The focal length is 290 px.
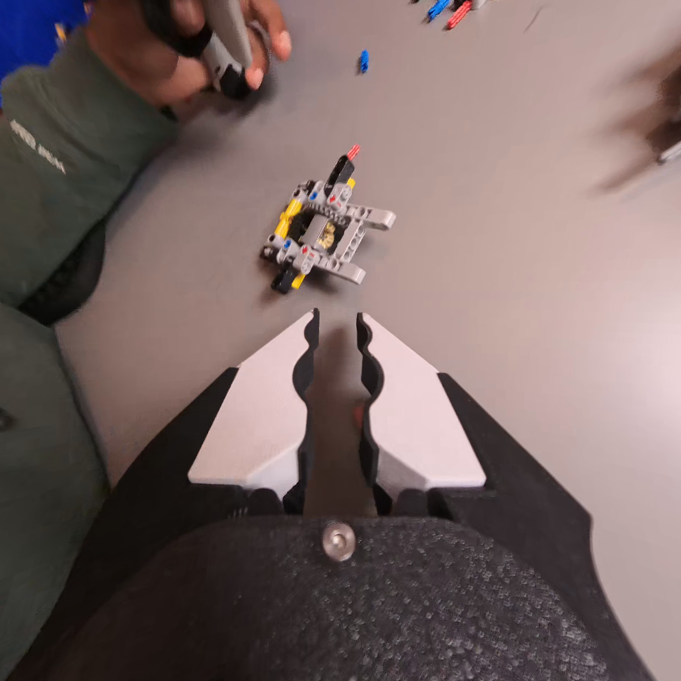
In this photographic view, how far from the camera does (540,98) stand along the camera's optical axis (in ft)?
0.497

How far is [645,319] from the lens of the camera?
0.388ft

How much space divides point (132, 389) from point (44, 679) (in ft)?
0.777

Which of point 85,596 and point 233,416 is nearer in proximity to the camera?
point 85,596

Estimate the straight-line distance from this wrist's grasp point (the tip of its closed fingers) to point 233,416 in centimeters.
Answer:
8.8

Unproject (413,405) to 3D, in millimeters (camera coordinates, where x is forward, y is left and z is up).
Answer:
(81, -21, -19)

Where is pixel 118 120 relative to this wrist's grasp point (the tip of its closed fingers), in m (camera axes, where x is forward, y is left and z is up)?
(0.083, 0.183, 0.167)

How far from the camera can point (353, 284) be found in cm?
17.5

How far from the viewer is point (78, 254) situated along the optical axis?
11.11 inches

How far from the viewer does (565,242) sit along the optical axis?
13.5 centimetres

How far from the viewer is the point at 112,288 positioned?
277mm

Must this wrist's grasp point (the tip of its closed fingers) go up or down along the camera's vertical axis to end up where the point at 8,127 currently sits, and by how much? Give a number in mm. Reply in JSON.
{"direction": "up", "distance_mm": 150}

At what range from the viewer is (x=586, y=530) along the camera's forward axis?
0.113 metres

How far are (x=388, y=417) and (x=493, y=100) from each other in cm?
19.2

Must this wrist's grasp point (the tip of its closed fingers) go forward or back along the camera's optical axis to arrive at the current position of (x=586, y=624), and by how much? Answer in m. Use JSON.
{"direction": "back", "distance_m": 0.109}

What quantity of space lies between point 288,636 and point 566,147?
20.9 centimetres

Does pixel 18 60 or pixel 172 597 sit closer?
pixel 172 597

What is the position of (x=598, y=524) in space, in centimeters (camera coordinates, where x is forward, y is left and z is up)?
(11.2, -10.2, -7.2)

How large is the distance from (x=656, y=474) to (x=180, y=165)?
386 millimetres

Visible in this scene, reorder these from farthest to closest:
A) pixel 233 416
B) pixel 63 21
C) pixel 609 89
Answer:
pixel 63 21
pixel 609 89
pixel 233 416

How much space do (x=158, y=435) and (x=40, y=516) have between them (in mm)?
195

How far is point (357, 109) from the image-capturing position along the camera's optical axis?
0.200 m

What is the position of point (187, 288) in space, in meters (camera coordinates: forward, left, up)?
(0.235, 0.126, 0.043)

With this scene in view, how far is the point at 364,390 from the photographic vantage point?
160mm

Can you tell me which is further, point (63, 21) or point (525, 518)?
point (63, 21)

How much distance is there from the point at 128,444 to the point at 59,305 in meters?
0.173

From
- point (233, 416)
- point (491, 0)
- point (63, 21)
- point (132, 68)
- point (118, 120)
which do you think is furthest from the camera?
point (63, 21)
